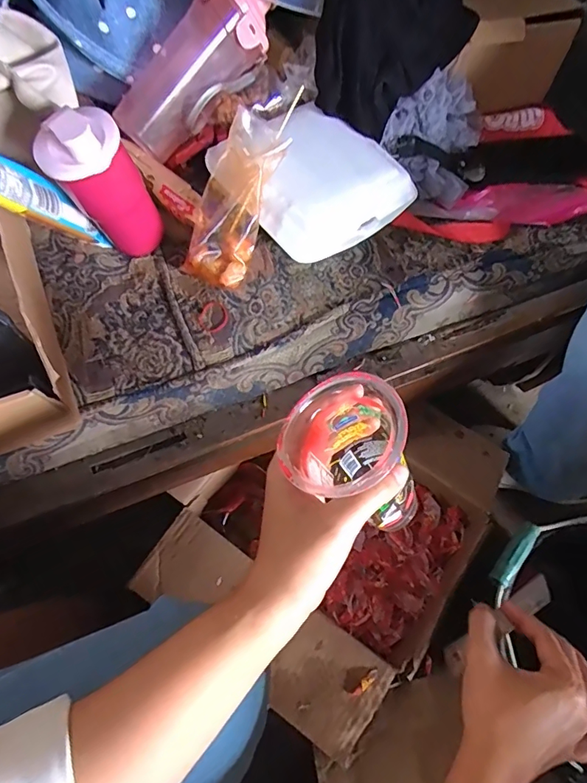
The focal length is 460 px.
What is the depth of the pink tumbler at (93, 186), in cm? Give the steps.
Endpoints: (46, 119), (161, 237)
Real span ≈ 16.2 cm
Span in the image = sqrt((161 - 46)^2 + (237 - 119)^2) = 165 px
Depth = focal length * real span / span in the image = 460 * 16.2 / 165 = 45.2 cm
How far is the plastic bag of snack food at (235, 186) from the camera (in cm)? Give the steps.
Endpoints: (302, 85), (232, 288)
Real span ≈ 21.7 cm
Span in the image = sqrt((302 - 232)^2 + (288 - 85)^2) = 215 px
Depth = focal length * real span / span in the image = 460 * 21.7 / 215 = 46.4 cm
